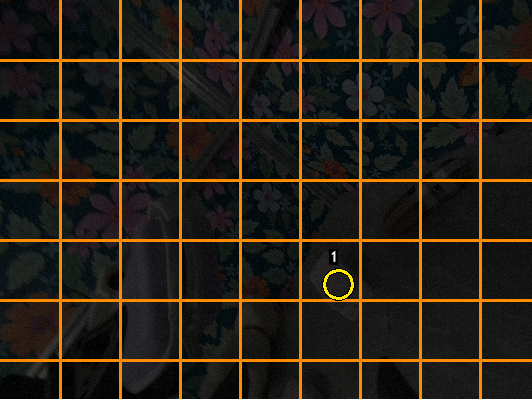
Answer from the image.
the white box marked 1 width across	0.069 m.
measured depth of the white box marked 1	0.442 m.
